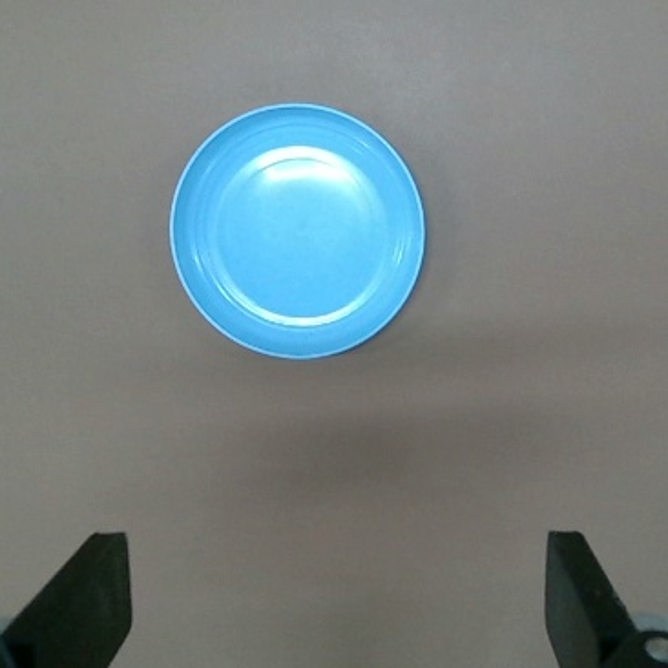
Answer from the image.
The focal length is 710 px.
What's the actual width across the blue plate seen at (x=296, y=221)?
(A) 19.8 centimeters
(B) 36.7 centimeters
(A)
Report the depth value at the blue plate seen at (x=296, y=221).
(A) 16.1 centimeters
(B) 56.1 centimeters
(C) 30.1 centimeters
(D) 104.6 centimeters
(B)
